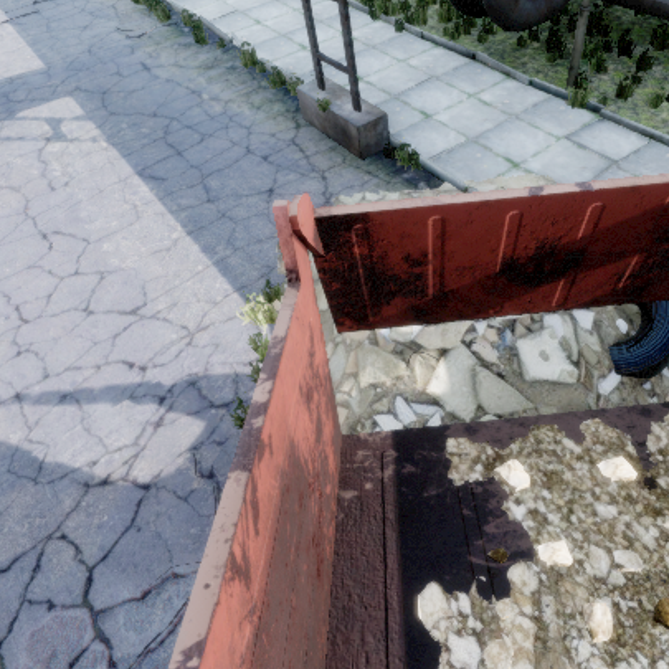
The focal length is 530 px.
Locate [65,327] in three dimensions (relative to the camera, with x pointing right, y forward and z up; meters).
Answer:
(-3.16, 6.86, 0.12)

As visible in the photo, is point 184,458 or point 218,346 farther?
point 218,346

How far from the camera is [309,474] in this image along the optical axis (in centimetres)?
253

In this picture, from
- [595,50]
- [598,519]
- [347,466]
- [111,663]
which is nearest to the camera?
[598,519]

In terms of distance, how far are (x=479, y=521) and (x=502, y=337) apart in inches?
84.2

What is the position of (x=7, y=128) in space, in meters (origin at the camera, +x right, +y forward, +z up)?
(-5.91, 10.32, 3.85)

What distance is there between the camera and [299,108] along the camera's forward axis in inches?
370

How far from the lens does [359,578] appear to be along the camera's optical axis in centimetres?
283

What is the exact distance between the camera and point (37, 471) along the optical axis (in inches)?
224

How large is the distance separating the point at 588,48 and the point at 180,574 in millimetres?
10377

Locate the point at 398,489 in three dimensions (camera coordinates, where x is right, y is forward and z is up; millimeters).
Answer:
(410, 3252, -924)

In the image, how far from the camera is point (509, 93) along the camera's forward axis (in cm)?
878

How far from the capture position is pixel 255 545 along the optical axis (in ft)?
5.41

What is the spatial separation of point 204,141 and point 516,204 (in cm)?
745

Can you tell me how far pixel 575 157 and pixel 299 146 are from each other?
173 inches

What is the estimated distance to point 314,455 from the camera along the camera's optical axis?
2687 mm

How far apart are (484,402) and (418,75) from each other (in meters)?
7.43

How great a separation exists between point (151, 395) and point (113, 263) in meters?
2.38

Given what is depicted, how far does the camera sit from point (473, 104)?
8.71 m

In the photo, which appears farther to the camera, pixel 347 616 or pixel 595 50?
pixel 595 50

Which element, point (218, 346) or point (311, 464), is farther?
point (218, 346)

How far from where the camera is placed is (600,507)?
112 inches

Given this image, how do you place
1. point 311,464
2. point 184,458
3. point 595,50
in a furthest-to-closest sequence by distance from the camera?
point 595,50 > point 184,458 > point 311,464
